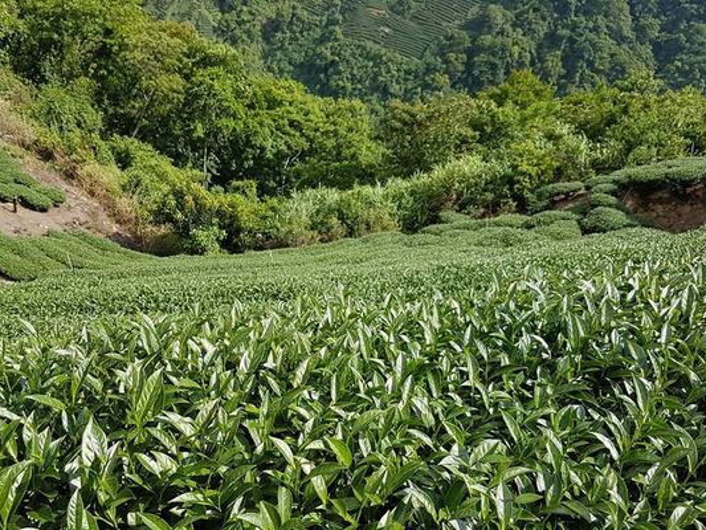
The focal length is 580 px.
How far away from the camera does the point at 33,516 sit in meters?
1.31

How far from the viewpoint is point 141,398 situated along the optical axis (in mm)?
1626

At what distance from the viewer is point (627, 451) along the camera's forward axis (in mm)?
1528

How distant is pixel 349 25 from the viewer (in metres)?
78.1

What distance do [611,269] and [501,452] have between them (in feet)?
7.68

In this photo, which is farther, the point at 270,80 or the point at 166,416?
the point at 270,80

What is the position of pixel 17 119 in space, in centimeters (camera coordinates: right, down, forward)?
(-1258, -545, 2197)

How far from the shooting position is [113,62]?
28840 millimetres

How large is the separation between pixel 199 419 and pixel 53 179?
22.5 meters

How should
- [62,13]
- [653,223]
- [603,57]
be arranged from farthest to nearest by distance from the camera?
[603,57] → [62,13] → [653,223]

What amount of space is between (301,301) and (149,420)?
1523 mm

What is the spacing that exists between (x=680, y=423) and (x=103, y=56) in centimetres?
3212

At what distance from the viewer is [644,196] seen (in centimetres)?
1529

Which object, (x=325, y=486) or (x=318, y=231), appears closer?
(x=325, y=486)

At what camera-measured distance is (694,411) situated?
5.91 ft

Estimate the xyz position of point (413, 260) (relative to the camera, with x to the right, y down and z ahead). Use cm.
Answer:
(109, -8, 1040)

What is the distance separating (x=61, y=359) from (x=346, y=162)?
3005 centimetres

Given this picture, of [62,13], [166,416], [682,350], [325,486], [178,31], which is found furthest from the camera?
[178,31]

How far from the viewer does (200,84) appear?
29408mm

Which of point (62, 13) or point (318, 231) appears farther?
point (62, 13)

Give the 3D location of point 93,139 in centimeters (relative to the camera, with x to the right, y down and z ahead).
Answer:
(-1110, -535, 2499)

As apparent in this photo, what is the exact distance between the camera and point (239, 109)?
101 feet

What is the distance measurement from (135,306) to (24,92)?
20.7 meters
